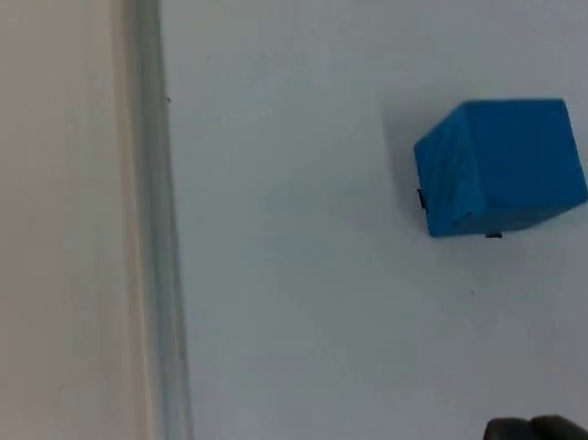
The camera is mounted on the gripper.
Operator: Width of the blue cube greater than 10 cm?
Robot: No.
